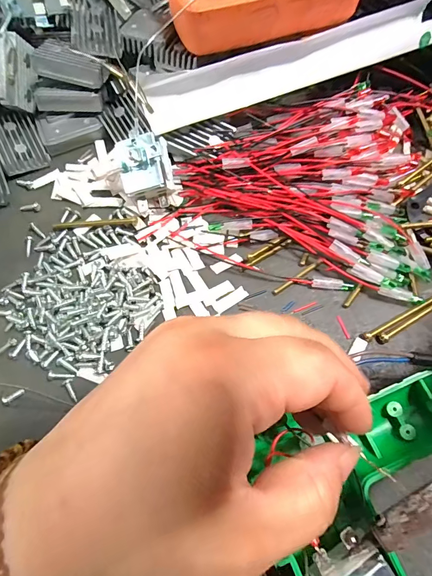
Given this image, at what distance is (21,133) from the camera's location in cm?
25.8

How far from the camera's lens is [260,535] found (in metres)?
0.098

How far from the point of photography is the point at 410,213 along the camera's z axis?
0.793 ft

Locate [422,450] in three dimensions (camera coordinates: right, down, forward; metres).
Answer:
(0.099, 0.078, 0.171)

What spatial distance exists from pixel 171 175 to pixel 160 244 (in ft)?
0.157

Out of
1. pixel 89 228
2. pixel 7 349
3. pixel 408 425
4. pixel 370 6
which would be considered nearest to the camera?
pixel 408 425

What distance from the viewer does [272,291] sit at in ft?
0.741

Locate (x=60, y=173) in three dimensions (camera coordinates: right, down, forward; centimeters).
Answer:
(-11.2, -8.3, 25.8)

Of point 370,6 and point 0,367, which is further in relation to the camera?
point 370,6

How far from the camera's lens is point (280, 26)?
0.796ft

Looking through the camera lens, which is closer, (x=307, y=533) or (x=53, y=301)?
(x=307, y=533)

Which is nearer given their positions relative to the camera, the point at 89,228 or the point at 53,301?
the point at 53,301

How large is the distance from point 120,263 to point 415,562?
0.737 ft

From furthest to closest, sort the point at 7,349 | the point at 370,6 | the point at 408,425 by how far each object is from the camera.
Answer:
the point at 370,6 > the point at 7,349 > the point at 408,425

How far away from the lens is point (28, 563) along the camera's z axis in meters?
0.091

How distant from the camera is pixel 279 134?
9.88 inches

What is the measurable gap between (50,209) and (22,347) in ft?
0.320

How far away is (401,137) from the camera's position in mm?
265

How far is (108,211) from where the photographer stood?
248 millimetres

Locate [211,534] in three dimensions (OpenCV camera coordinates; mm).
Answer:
(-1, 65, 93)

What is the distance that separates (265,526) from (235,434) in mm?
30

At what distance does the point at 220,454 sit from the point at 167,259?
0.156 meters

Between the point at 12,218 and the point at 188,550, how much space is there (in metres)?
0.238
